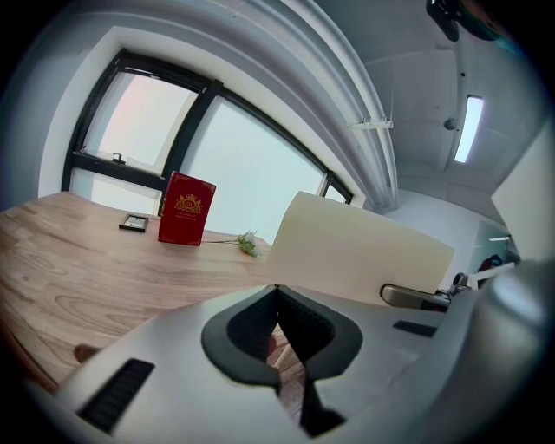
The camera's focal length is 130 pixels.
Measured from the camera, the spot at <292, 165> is 145.2 centimetres away.
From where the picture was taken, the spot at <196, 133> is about 82.2 centimetres away.
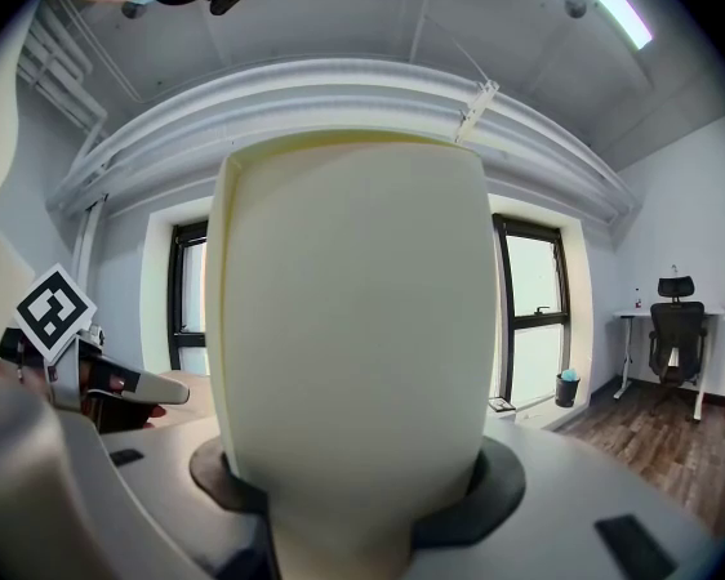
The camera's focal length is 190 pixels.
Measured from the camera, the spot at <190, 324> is 117.1 centimetres away.
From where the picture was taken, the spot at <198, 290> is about 120.5 centimetres away.
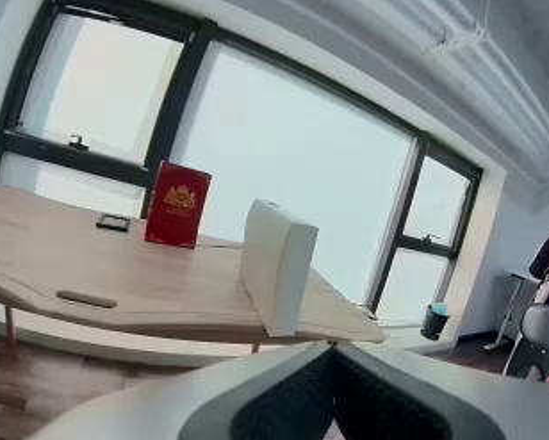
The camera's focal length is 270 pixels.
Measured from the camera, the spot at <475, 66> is 116.9 centimetres away.
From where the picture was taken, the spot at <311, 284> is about 92.9 centimetres away.
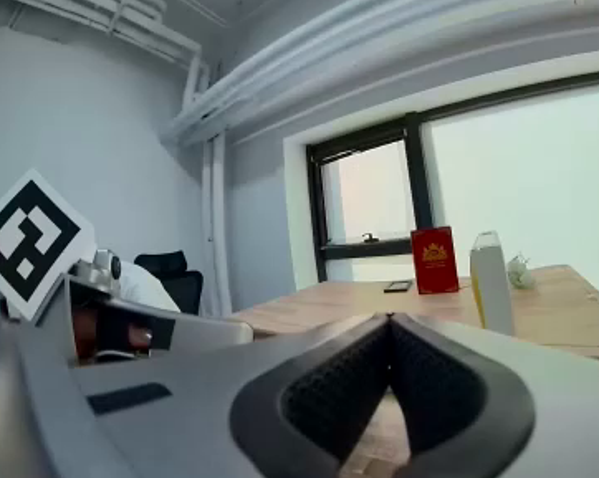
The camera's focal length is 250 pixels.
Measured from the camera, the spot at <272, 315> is 112.4 centimetres away.
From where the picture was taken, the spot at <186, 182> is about 239.8 centimetres away.
